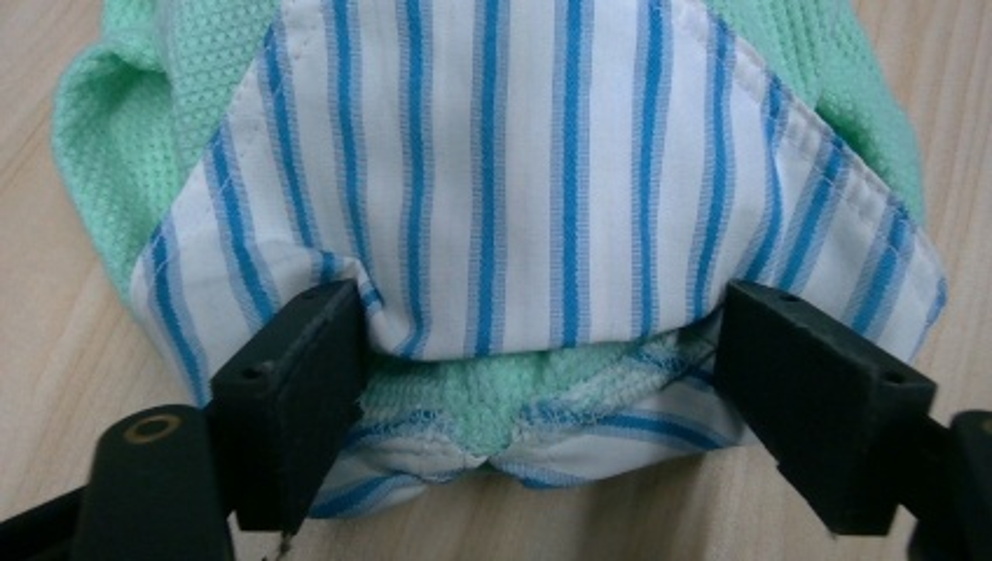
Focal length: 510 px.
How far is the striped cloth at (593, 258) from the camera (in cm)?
8.6
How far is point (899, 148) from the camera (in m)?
0.101
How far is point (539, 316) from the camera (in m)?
0.085
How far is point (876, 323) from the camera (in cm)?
8.7
